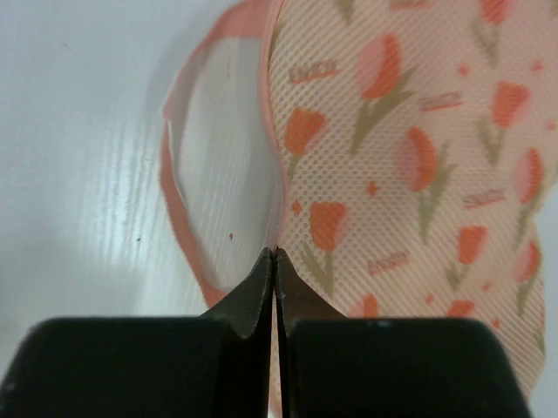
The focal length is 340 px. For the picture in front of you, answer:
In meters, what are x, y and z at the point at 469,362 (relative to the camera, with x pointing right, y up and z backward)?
(0.018, -0.014, -0.032)

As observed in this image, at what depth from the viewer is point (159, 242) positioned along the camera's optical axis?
0.198m

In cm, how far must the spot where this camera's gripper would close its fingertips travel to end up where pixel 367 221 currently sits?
5.3

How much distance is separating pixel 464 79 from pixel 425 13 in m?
0.044

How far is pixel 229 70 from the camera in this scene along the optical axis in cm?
18.7

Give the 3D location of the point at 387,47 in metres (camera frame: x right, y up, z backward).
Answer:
(0.060, 0.088, -0.183)

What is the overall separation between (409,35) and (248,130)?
10.3cm

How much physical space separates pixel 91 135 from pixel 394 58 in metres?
0.169

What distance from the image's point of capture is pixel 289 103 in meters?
0.175

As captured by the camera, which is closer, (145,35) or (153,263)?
(145,35)

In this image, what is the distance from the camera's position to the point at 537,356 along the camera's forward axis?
0.235m

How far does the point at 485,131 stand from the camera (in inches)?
7.80

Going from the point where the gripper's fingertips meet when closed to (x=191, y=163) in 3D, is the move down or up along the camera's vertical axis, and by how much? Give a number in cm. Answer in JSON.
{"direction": "up", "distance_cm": 4.7}

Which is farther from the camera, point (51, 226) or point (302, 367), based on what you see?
point (51, 226)

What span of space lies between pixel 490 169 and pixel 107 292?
23.8 centimetres

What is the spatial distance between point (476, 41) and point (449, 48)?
0.018 m

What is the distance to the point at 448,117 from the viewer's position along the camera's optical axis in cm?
19.0

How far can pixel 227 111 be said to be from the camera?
0.625ft

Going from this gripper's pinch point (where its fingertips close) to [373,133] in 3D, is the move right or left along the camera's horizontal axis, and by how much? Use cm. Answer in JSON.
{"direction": "right", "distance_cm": 4.9}

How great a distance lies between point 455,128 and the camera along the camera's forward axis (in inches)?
7.60

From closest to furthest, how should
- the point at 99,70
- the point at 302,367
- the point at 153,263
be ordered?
the point at 302,367, the point at 99,70, the point at 153,263

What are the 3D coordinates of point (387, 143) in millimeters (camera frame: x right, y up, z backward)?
(55, 33, -170)

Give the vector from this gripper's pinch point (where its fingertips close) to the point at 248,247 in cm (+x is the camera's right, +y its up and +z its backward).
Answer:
(-1.5, -0.2, -5.7)

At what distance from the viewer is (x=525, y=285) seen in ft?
0.736

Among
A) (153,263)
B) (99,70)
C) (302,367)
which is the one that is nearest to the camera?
(302,367)

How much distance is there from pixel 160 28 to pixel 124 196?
0.304 feet

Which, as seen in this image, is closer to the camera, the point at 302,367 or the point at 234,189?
the point at 302,367
